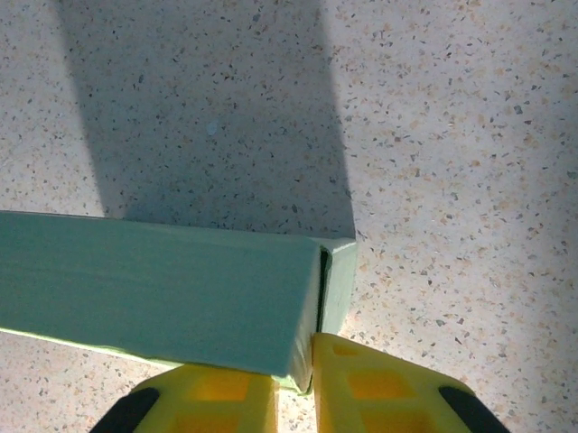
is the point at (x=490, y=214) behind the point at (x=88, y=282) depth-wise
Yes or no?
Yes.
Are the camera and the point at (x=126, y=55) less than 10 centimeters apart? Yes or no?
No.
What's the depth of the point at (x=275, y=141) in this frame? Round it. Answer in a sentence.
It's 21 centimeters away.
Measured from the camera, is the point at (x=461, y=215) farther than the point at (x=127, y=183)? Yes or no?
No.
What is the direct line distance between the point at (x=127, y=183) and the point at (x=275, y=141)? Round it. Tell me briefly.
About 10 centimeters apart.
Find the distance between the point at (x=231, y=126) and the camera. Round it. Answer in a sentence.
Its depth is about 21 centimeters.
